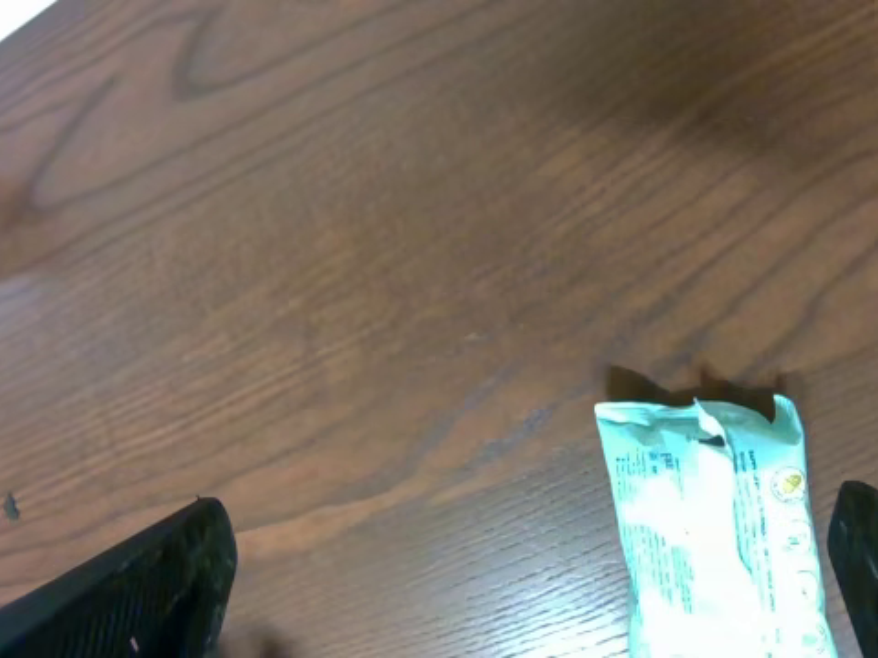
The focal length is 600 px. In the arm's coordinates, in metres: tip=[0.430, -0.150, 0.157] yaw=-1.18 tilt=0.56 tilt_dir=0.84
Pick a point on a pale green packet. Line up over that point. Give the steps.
Pale green packet: pixel (708, 468)
Going straight down, the gripper lands at: (614, 440)
Gap right in the image ≈ 0.035 m
Gap up in the image ≈ -0.009 m
Image right, in the arm's axes = (cos(yaw), sin(yaw)) = (cos(-1.18), sin(-1.18)) = (0.381, -0.925)
Image up, in the arm's axes = (-sin(yaw), cos(yaw)) = (0.925, 0.381)
Move = gap right · image right + gap up · image up = 0.035 · (0.381, -0.925) + (-0.009) · (0.925, 0.381) = (0.005, -0.036) m
New position = tip + move = (0.430, -0.150) + (0.005, -0.036) = (0.435, -0.186) m
Length of the move = √(0.005² + (-0.036)²) = 0.036 m
Lined up before the move (within 0.02 m)? 0.036 ≥ 0.02, so no
